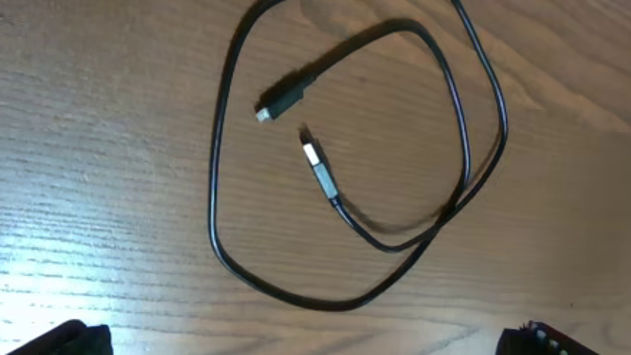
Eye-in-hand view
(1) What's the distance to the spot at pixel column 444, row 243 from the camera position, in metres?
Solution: The depth is 0.332 m.
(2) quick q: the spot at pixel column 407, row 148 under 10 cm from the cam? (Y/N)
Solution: N.
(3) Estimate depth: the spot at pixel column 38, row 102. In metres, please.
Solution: Depth: 0.185 m.
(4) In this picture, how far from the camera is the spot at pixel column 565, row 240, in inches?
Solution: It's roughly 16.1 in from the lens.
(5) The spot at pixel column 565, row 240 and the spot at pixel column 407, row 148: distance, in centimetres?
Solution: Just about 21.4 cm.
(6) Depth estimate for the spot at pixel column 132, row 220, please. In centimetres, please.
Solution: 22.0 cm or so.
